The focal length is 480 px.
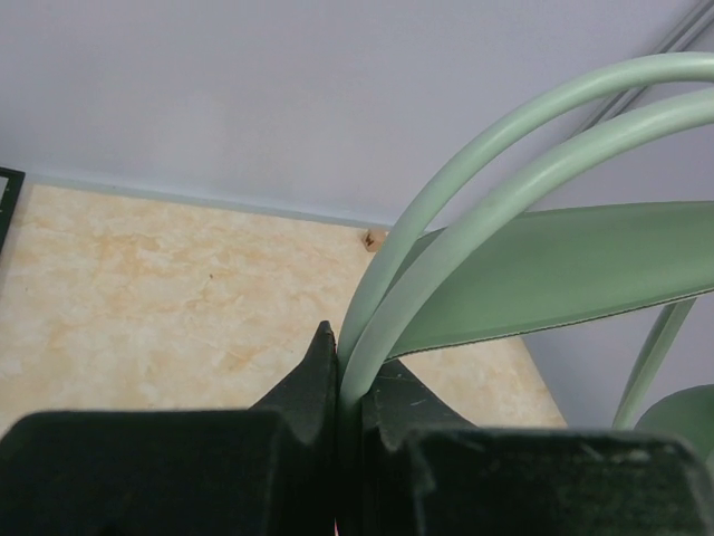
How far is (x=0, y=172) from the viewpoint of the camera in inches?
22.27

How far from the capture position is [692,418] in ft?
0.614

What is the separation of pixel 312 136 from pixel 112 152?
0.275 m

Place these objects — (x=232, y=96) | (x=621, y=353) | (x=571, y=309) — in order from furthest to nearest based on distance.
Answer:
(x=621, y=353)
(x=232, y=96)
(x=571, y=309)

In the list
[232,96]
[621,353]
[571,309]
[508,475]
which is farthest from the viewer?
[621,353]

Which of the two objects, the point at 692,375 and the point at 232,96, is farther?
the point at 692,375

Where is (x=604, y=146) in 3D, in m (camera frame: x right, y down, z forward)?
(0.041, -0.020, 0.080)

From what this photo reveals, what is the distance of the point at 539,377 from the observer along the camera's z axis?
33.38 inches

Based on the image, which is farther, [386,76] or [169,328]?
[386,76]

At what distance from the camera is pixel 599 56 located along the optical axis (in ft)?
2.455

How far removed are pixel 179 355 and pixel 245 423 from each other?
1.848 feet

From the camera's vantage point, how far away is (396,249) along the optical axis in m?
0.096

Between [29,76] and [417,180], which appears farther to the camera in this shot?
[417,180]

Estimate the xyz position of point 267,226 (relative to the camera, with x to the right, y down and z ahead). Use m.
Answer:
(-0.142, -0.066, 0.759)

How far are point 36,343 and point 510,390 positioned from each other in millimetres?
667

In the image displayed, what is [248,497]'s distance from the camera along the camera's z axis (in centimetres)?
3.3

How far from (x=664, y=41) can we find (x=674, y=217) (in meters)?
0.840

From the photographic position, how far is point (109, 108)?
0.589 m

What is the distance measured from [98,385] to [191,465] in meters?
0.535

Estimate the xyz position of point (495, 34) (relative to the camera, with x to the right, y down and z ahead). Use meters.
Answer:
(0.192, -0.324, 0.664)

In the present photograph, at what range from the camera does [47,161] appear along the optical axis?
2.025 ft

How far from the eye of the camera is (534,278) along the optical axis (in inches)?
4.00

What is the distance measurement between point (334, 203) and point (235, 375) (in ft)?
1.222
